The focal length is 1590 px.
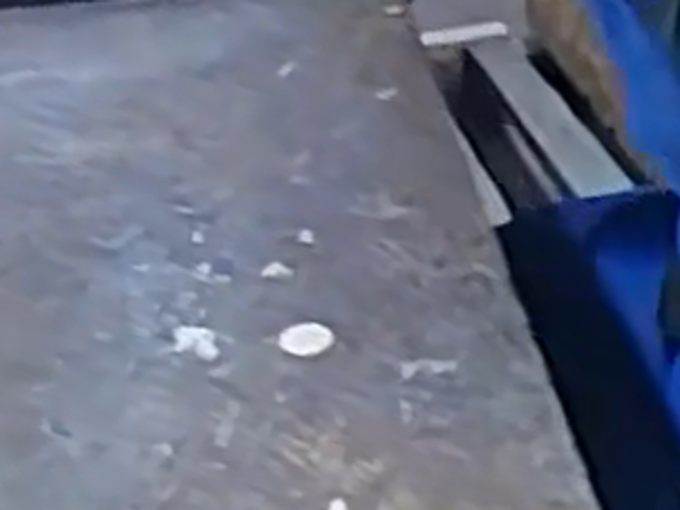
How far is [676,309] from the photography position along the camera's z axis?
1.607 ft

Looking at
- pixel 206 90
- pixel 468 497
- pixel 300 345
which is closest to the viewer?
pixel 468 497

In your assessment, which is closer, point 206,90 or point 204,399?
point 204,399

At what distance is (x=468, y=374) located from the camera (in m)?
0.36

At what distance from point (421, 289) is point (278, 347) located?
0.134 ft

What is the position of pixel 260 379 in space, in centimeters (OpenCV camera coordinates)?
(-1.8, 2.8, 36.4)

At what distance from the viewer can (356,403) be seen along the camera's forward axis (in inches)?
13.99

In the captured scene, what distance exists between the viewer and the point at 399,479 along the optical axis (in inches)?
13.28

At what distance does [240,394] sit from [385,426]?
3.5 centimetres

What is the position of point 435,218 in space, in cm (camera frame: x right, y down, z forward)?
(2.4, -1.0, 41.1)

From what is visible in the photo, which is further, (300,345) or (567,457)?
(300,345)

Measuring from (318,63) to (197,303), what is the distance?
0.12 meters

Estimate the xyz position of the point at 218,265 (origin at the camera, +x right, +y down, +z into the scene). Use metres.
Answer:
(-0.031, 0.003, 0.401)

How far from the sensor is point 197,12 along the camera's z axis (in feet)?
1.69

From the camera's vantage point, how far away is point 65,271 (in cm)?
39.6

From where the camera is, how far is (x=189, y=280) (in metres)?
0.40

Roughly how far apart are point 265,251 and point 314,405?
6.0 centimetres

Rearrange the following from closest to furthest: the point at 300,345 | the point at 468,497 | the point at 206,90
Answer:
1. the point at 468,497
2. the point at 300,345
3. the point at 206,90

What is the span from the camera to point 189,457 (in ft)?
1.13

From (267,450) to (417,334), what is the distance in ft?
0.16

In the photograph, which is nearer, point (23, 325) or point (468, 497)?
point (468, 497)

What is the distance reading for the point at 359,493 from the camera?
334 millimetres

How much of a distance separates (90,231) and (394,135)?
0.303ft
